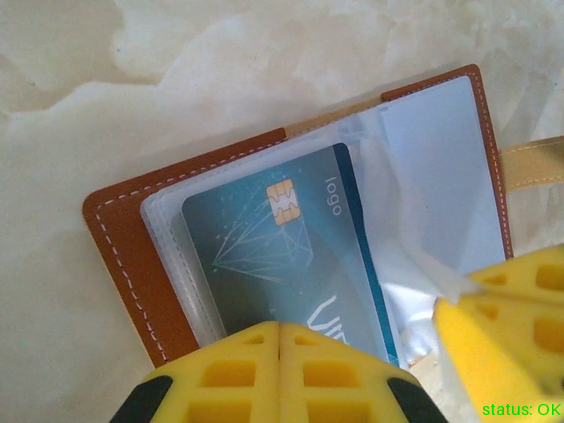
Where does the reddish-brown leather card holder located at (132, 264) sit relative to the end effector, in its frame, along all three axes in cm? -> 4 to the left, 2 up and 0 forward
